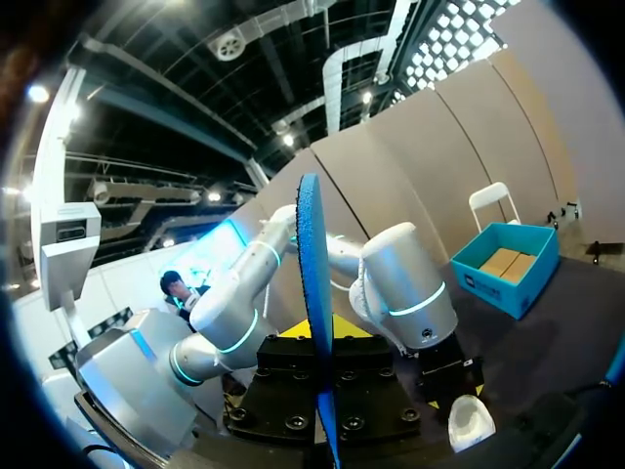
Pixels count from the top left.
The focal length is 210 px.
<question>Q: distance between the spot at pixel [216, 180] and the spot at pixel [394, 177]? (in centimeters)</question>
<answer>About 531.5 cm.</answer>
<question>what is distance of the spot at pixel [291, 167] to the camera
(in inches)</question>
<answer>About 68.3 in.</answer>
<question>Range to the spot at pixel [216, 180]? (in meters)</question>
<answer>About 5.236 m.</answer>
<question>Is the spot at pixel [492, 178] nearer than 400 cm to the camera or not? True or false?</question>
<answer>True.</answer>
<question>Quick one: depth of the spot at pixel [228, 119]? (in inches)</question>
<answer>About 153.9 in.</answer>
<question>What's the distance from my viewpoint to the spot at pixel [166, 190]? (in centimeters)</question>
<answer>About 409.6 cm.</answer>
